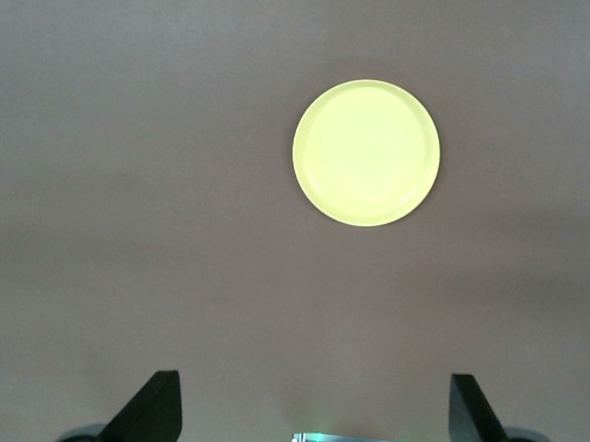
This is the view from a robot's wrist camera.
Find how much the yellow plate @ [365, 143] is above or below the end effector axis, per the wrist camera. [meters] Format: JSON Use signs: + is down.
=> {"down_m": -0.107}
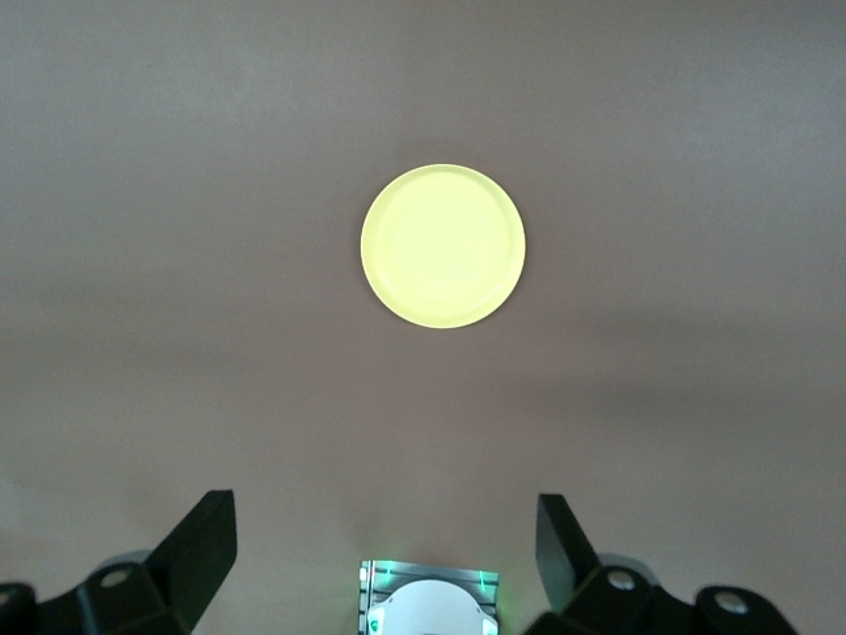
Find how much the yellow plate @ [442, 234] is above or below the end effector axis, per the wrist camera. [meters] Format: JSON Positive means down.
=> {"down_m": -0.107}
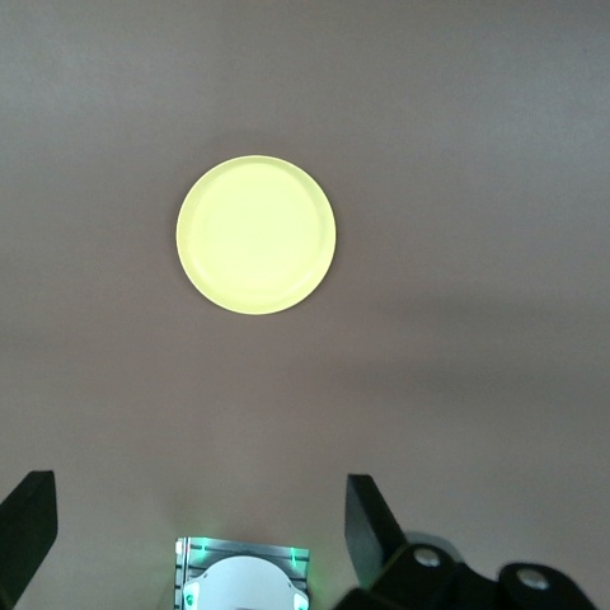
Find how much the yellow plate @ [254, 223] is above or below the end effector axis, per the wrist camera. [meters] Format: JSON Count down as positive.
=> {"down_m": -0.109}
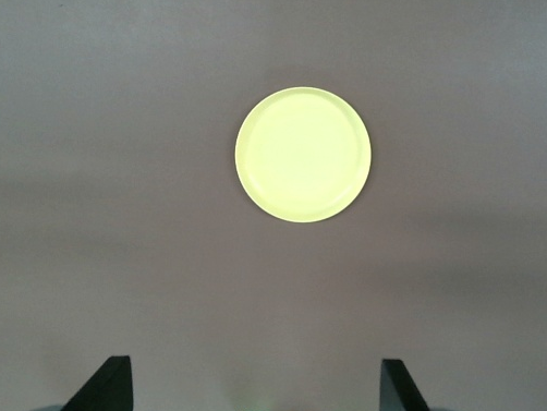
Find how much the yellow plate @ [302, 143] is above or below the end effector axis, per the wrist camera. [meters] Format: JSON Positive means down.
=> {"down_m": -0.110}
